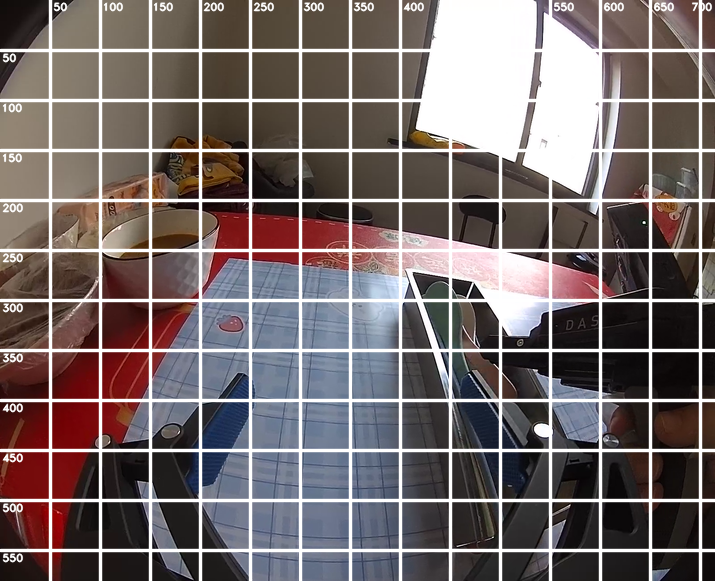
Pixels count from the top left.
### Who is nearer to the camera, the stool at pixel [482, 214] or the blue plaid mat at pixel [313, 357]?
The blue plaid mat is in front.

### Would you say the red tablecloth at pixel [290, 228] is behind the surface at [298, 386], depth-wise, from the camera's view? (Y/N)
Y.

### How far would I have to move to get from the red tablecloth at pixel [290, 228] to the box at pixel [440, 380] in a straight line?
Just about 392 mm.

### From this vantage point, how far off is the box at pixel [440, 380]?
Its depth is about 185 mm.

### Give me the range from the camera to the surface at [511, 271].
Looks like 495 mm.

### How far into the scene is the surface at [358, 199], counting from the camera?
1194 mm or so.

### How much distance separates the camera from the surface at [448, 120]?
Somewhere near 1130 mm.

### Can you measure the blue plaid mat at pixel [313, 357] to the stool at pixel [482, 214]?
About 1224 mm.

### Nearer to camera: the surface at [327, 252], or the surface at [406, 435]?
The surface at [406, 435] is the nearer one.

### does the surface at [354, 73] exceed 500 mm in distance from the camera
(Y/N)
Y.

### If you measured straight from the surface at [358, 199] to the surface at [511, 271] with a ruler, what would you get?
856 mm

